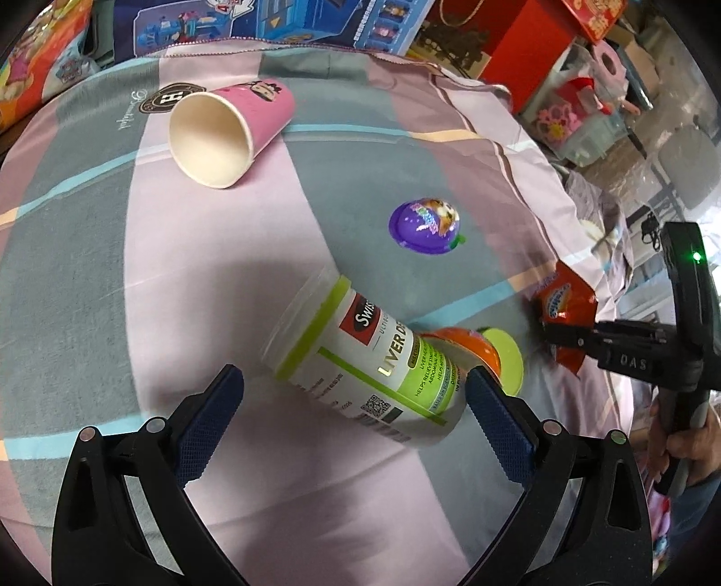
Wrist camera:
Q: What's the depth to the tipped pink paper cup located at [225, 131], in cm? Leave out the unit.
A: 16.4
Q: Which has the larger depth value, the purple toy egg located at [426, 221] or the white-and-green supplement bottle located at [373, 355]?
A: purple toy egg
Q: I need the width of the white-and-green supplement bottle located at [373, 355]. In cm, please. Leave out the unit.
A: 4.5
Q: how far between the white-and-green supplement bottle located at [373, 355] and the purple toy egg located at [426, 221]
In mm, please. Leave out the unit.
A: 126
